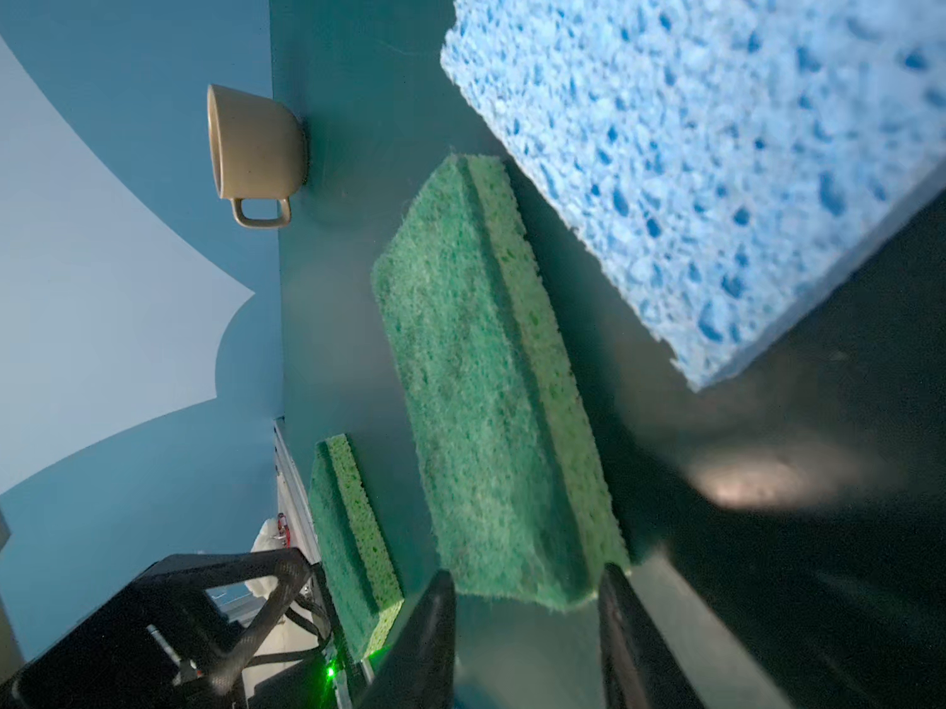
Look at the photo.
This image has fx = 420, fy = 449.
Q: Tell me how much farther the gripper must advance to line up with the blue sponge at column 735, row 137. Use inches.
A: 0.4 inches.
Q: Work out how far the gripper fingertips are from the green sponge at column 508, row 458. Use inches.
A: 1.2 inches.
Q: Find the left/right offset of the blue sponge at column 735, row 137 relative to the tips of the gripper. Use inches.
A: 1.3 inches to the right.
